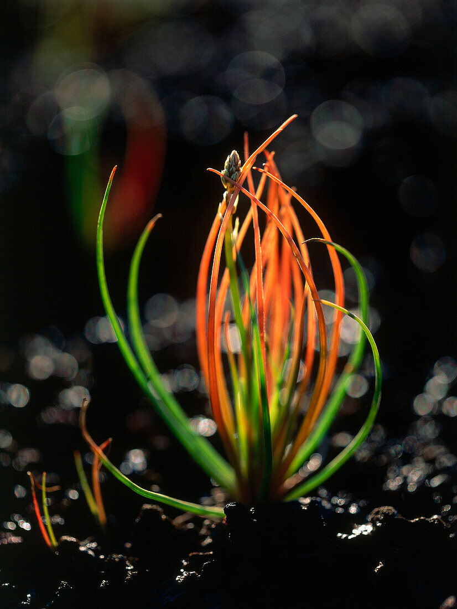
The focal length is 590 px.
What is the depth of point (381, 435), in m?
0.132
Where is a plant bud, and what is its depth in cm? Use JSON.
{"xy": [231, 169], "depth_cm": 8.6}
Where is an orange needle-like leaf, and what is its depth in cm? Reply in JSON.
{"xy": [37, 511], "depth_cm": 9.6}
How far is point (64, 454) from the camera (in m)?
0.129
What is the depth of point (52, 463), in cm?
12.6
